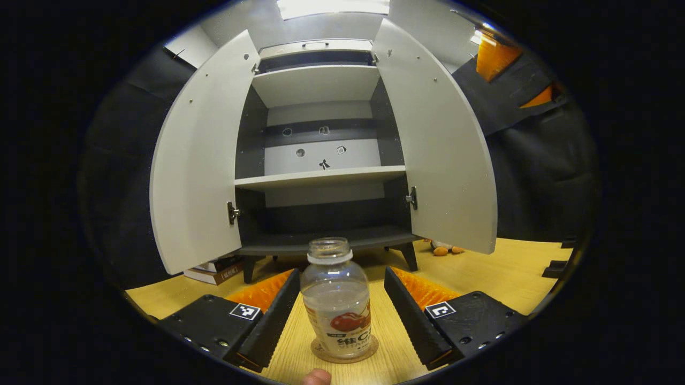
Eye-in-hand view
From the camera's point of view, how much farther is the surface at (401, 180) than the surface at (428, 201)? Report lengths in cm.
Roughly 13.7 centimetres
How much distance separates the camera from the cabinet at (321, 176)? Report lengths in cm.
Roughly 41.3 centimetres
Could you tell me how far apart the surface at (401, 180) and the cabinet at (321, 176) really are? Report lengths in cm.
Roughly 22.9 centimetres
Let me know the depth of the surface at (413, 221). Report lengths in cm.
Roughly 40.4 centimetres
